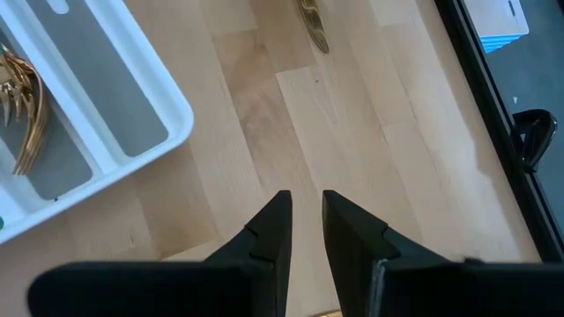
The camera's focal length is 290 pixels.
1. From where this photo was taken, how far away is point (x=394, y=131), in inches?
It's about 11.9 inches away.
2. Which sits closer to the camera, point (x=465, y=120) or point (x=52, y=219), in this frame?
Point (x=52, y=219) is closer.
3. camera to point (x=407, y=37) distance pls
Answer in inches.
The camera is 13.2 inches from point (x=407, y=37).
